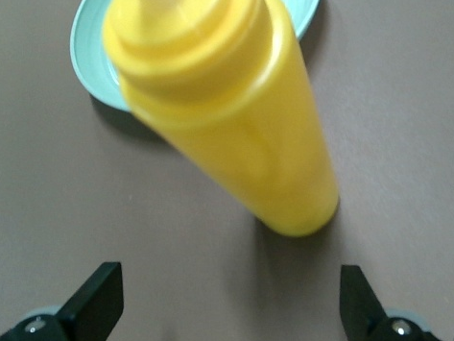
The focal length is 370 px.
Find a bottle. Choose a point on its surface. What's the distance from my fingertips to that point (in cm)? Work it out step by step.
Where the fingertips would meet: at (235, 273), depth ~ 16.4 cm
Bottle: at (229, 108), depth ~ 8.2 cm
Ahead = object depth - fingertip depth = 8.2 - 16.4 = -8.2 cm
Right of the fingertips ~ 0.4 cm
Down from the fingertips ~ -6.6 cm
Distance = sqrt(ahead**2 + right**2 + down**2) = sqrt((-8.2)**2 + 0.4**2 + (-6.6)**2) = 10.5 cm
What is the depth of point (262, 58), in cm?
8.1
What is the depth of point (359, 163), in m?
0.211
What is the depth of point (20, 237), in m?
0.251
